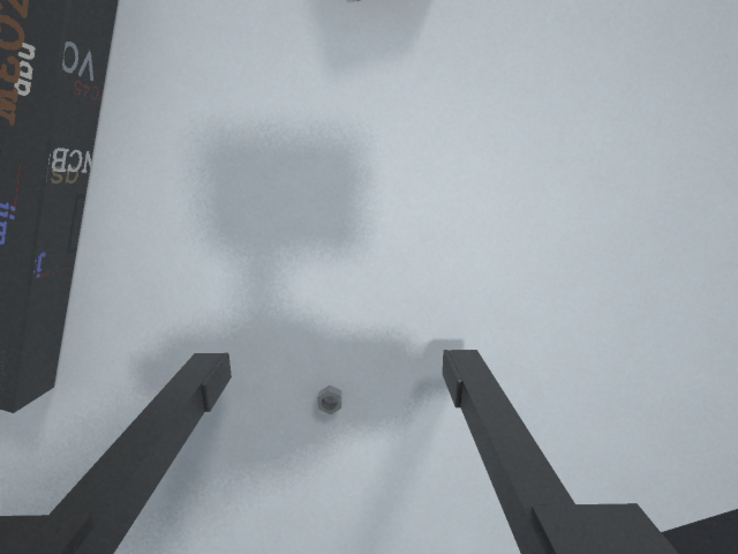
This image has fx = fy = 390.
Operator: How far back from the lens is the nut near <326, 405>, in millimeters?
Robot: 166 millimeters
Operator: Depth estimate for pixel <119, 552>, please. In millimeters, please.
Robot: 189 millimeters
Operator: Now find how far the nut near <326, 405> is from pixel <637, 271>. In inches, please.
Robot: 5.3 inches
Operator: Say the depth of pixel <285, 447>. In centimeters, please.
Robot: 17.3 centimeters
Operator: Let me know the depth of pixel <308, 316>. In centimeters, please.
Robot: 15.9 centimeters
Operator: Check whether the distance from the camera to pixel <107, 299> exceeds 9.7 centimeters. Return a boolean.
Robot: True
